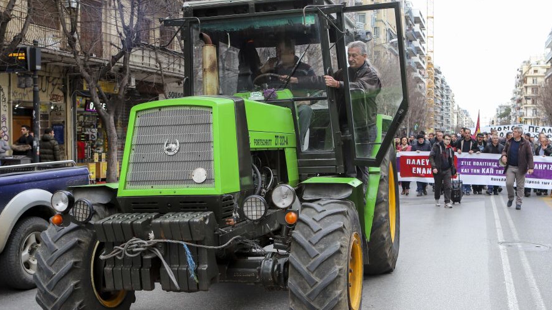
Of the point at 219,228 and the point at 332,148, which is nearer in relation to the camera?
the point at 219,228

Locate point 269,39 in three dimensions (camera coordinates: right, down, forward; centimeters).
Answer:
(-7, -116, 601)

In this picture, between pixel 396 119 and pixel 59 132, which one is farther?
pixel 59 132

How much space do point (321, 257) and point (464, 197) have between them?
14616mm

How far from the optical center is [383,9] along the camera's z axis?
5587 millimetres

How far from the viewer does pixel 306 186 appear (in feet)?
16.5

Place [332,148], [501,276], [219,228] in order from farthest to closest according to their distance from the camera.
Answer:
[501,276]
[332,148]
[219,228]

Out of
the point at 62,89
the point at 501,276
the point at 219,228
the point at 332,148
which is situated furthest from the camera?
the point at 62,89

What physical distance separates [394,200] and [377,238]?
161cm

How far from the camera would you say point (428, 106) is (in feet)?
257

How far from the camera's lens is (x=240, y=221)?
475 cm

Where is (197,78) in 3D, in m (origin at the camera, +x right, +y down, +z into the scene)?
(-0.83, -0.81, 6.32)

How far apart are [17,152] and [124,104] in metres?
7.54

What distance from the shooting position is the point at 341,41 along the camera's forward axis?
19.3 ft

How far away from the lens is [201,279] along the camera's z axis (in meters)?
4.32

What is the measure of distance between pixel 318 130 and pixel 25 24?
844 cm

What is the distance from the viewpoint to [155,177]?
15.3 feet

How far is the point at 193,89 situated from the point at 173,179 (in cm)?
193

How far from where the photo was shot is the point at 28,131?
56.5 ft

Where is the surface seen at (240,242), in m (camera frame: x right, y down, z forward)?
(-0.29, 0.71, 4.87)

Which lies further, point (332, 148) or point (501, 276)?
point (501, 276)

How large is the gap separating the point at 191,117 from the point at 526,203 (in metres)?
13.4

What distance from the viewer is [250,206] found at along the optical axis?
4629mm
